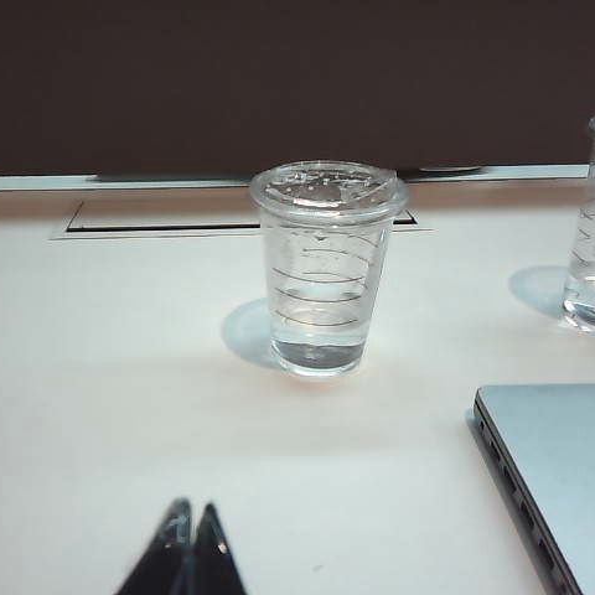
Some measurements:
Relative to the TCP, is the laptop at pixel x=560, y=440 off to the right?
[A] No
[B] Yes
[B]
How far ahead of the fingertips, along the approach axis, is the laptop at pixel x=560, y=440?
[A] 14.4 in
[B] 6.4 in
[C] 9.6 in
[B]
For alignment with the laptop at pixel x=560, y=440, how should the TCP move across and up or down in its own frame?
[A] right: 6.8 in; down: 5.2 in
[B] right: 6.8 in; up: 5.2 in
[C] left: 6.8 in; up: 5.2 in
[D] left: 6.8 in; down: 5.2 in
[A]
